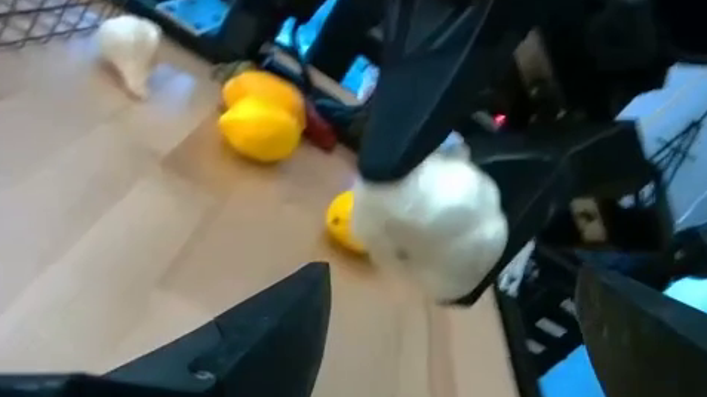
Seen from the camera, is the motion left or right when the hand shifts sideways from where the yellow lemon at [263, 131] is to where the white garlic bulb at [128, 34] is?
left
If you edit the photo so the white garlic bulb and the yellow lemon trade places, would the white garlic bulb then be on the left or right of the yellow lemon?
right
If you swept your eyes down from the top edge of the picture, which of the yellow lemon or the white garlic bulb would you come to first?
the white garlic bulb
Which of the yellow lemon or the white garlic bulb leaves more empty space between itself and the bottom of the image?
the white garlic bulb
